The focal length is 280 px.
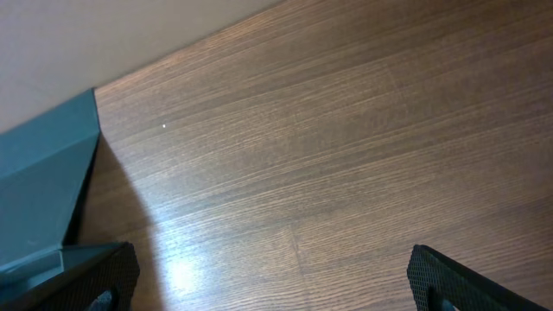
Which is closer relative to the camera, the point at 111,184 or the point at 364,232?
the point at 364,232

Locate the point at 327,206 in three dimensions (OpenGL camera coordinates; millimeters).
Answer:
(60, -58, -315)

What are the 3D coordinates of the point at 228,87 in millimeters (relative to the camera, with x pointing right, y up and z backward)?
(-61, 90, -376)

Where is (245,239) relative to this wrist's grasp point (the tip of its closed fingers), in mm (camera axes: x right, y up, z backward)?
(-33, -65, -234)

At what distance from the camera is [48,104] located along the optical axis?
435 mm

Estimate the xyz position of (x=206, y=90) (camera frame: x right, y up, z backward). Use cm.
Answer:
(-9.2, 8.8, -38.3)

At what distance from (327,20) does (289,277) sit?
1.048 feet

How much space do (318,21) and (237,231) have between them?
11.31 inches

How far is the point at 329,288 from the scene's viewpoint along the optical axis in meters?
0.297

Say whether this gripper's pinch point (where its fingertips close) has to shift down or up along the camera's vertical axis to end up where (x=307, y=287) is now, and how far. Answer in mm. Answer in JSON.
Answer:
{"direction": "down", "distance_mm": 109}

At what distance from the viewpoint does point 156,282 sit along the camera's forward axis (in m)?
0.343

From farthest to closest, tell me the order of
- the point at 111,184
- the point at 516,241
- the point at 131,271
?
the point at 111,184 > the point at 516,241 > the point at 131,271

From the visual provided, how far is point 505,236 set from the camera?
270 millimetres

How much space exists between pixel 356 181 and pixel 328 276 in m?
0.107

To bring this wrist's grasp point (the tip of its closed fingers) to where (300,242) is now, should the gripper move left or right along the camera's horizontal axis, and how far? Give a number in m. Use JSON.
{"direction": "right", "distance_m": 0.030}

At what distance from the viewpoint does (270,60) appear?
37.0 centimetres

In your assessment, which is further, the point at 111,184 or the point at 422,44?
the point at 111,184

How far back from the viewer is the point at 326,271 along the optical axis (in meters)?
0.301

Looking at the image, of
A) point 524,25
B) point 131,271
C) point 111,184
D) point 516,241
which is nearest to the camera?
point 131,271

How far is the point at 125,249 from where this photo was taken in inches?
3.47

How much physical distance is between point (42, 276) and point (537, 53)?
665 mm

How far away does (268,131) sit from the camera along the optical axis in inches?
13.77

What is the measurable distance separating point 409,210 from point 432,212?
0.022m

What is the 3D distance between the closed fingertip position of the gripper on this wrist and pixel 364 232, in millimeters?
233

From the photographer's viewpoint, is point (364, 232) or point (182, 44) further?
point (182, 44)

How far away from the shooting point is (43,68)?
0.372 meters

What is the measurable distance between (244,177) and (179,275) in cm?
14.2
